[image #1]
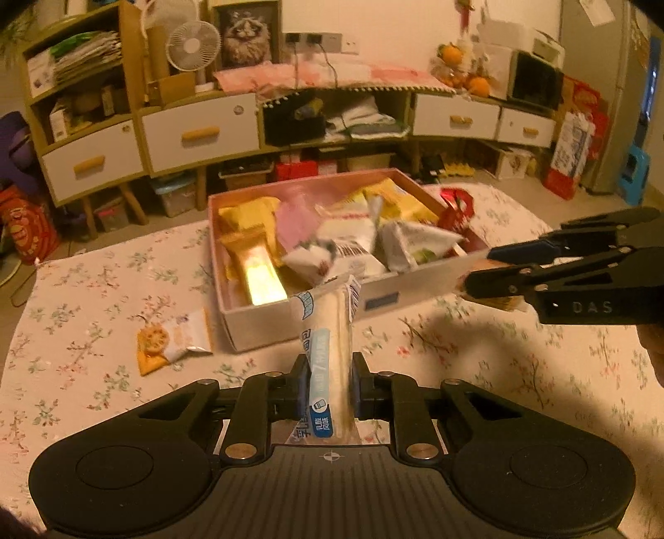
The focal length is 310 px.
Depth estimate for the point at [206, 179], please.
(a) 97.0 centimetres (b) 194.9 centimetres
a
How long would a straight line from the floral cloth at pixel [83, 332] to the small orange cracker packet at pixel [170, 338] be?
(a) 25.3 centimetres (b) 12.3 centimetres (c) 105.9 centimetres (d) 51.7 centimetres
b
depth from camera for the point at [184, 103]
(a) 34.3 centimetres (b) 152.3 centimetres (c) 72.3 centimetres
c
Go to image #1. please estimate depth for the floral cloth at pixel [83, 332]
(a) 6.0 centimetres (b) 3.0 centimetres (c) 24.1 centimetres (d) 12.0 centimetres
c
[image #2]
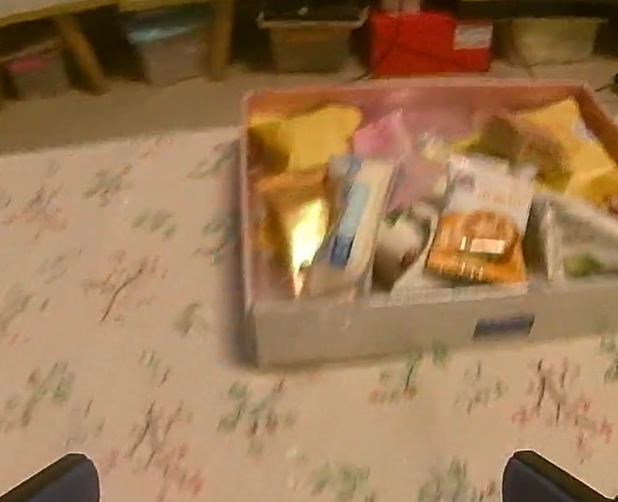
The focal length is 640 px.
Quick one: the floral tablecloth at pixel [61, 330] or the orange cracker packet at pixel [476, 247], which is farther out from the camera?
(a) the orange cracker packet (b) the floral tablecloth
b
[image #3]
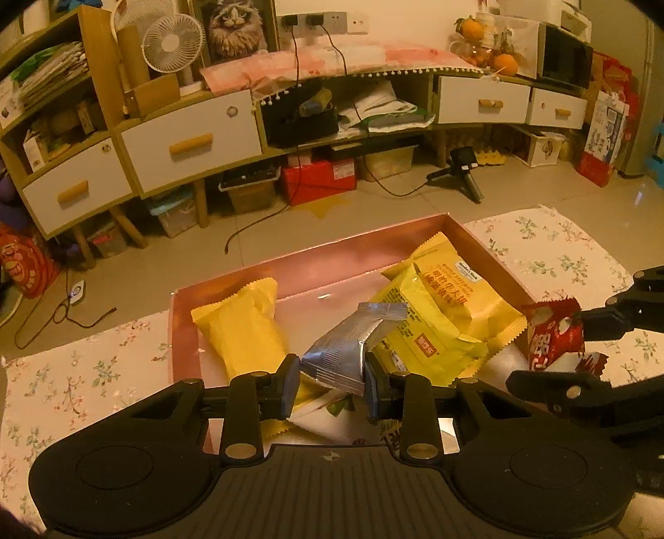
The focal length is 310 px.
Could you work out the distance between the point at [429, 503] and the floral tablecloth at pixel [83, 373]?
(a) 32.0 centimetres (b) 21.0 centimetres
a
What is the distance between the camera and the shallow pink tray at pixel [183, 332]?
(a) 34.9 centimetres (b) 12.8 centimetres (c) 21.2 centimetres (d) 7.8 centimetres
c
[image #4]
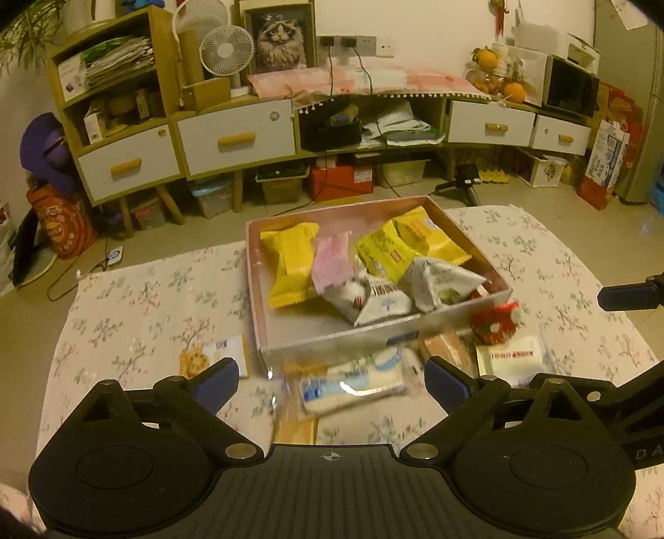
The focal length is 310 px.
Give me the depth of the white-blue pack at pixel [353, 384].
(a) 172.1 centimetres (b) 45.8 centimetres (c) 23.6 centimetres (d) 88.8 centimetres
c
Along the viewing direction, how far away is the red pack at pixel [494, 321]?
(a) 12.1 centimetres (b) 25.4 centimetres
b
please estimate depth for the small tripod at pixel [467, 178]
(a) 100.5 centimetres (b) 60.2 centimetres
a
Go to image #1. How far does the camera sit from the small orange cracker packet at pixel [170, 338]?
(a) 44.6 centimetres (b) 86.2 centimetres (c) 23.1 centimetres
c
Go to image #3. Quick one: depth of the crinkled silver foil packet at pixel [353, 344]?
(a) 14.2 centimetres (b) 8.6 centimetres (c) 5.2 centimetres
a
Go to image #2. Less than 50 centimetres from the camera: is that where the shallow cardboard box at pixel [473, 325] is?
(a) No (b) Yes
b
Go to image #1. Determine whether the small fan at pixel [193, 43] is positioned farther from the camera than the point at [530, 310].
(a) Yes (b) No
a
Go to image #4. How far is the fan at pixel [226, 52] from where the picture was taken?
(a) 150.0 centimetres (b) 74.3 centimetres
b
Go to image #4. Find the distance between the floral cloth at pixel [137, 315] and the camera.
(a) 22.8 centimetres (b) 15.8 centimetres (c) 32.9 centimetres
c
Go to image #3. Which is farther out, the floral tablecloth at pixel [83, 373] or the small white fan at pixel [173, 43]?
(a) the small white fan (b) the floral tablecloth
a
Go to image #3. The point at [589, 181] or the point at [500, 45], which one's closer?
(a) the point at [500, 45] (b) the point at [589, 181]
a
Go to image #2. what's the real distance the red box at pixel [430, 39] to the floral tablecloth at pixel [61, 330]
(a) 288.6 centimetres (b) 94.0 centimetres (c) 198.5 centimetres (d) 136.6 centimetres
b
